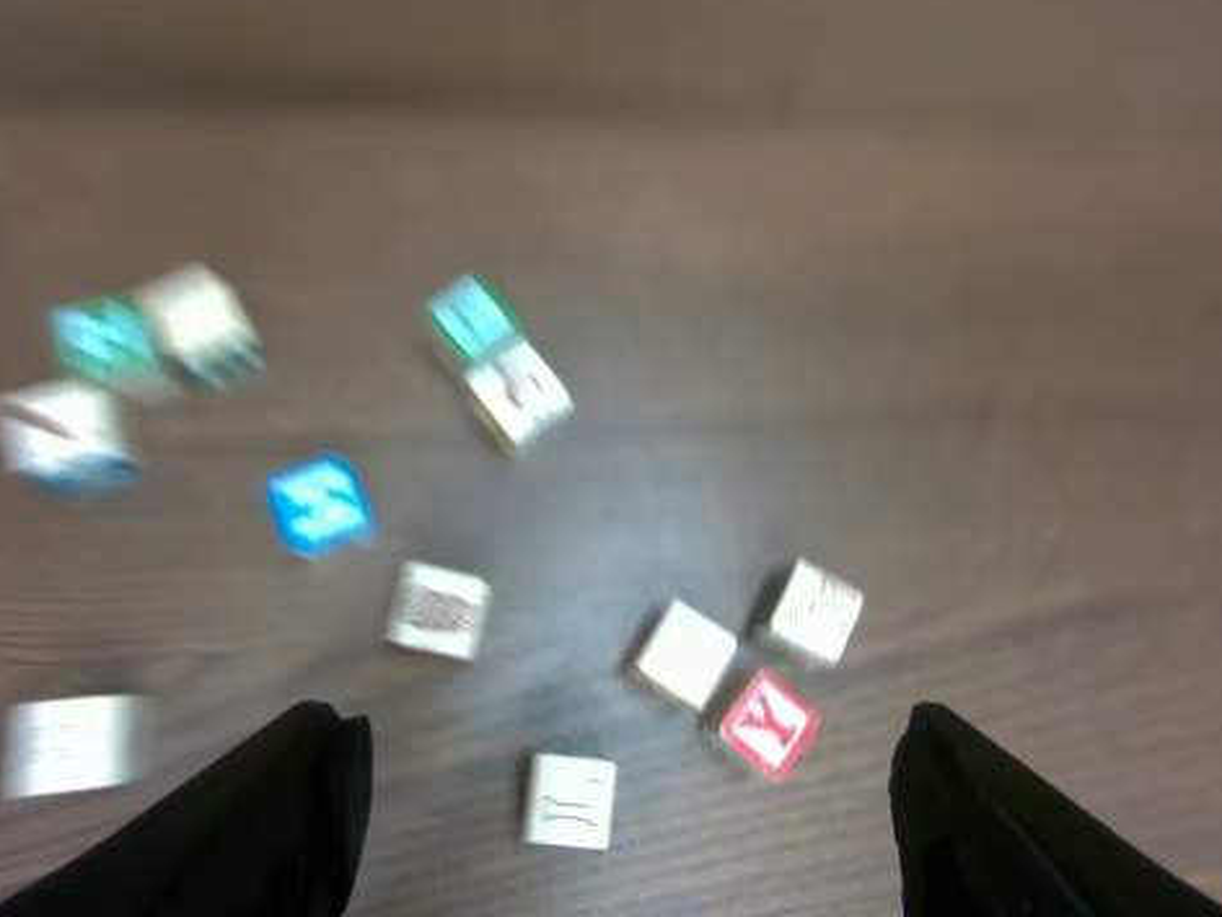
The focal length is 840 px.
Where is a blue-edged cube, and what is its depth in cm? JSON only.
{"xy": [319, 501], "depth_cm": 32.3}
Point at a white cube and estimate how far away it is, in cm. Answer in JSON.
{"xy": [573, 783], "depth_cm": 30.9}
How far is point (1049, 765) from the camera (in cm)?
36.6
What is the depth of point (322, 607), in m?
0.343
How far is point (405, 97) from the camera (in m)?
0.416
